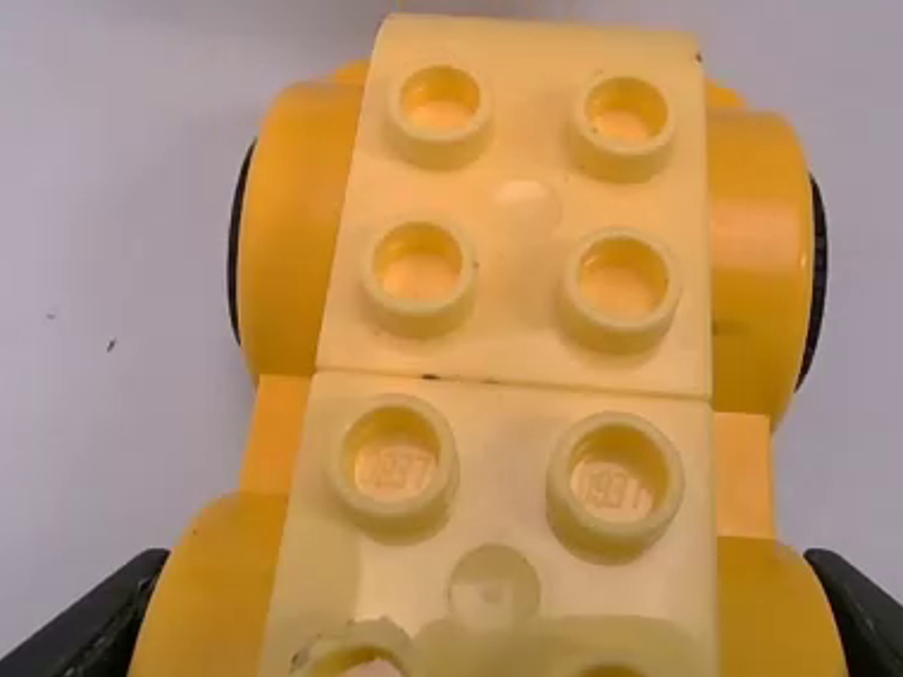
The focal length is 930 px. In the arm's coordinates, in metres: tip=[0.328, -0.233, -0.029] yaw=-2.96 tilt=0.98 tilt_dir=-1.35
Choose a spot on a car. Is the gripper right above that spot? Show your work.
Car: at (522, 261)
Spot straight below the gripper: (475, 606)
Offset right in the picture ≈ 0.007 m
Offset up in the picture ≈ 0.023 m
Picture right, in the arm's axes = (cos(yaw), sin(yaw)) = (cos(-2.96), sin(-2.96)) = (-0.984, -0.181)
Picture up, in the arm's axes = (-sin(yaw), cos(yaw)) = (0.181, -0.984)
Move = offset right × picture right + offset up × picture up = 0.007 × (-0.984, -0.181) + 0.023 × (0.181, -0.984) = (-0.003, -0.024) m
Goal = tip + move = (0.328, -0.233) + (-0.003, -0.024) = (0.325, -0.257) m
Distance to move = √((-0.003)² + (-0.024)²) = 0.024 m
Lined up (within 0.02 m)? 0.024 ≥ 0.02, so no
